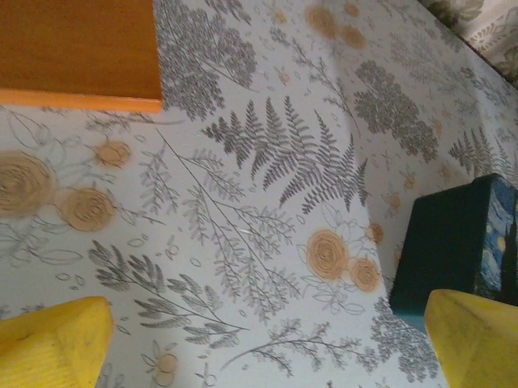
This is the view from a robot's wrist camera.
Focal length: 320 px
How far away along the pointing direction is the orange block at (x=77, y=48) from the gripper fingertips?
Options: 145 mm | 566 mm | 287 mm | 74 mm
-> 145 mm
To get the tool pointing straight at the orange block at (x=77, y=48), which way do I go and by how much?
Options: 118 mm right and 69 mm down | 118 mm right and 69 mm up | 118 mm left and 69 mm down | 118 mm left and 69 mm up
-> 118 mm left and 69 mm up
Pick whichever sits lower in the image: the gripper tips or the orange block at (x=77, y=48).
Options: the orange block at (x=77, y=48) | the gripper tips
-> the gripper tips
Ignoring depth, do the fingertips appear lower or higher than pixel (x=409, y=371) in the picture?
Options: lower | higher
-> higher
